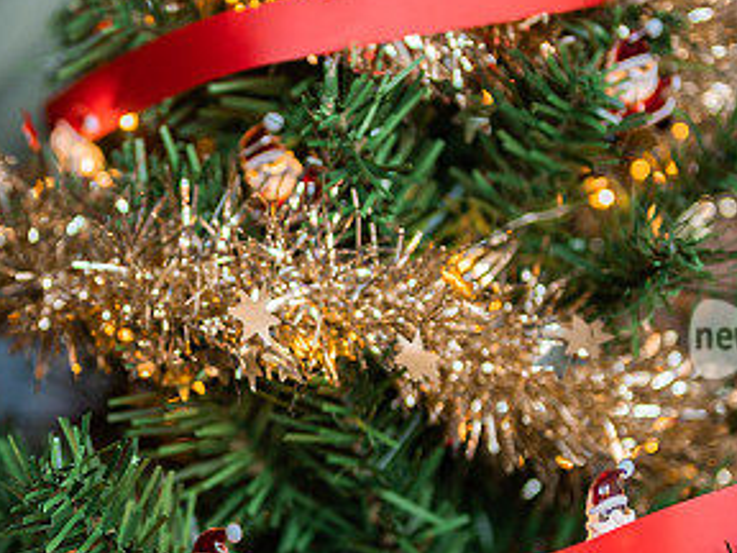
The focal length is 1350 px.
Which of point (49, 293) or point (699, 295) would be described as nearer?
point (49, 293)

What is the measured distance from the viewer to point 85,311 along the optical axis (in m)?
0.35

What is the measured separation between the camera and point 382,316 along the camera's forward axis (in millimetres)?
339

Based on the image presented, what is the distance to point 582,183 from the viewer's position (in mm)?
383

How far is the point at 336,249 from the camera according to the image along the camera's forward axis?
35 centimetres

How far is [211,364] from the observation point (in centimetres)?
35

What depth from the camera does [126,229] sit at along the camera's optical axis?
35 cm

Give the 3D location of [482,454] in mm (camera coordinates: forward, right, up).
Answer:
(392, 32, -51)

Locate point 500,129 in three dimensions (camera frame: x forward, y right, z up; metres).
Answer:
(0.38, 0.04, 0.04)

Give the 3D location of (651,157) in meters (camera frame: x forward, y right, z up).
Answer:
(0.39, 0.08, 0.03)

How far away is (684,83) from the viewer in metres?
0.40

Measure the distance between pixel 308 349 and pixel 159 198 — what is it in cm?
6

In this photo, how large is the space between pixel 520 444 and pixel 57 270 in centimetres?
13

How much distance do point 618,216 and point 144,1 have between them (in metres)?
0.15

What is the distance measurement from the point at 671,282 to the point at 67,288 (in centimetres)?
16

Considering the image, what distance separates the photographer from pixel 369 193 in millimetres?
360

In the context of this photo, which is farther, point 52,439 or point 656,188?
point 656,188

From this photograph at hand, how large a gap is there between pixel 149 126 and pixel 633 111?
0.44ft

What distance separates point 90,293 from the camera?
0.34 meters

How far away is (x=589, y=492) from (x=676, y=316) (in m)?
0.09
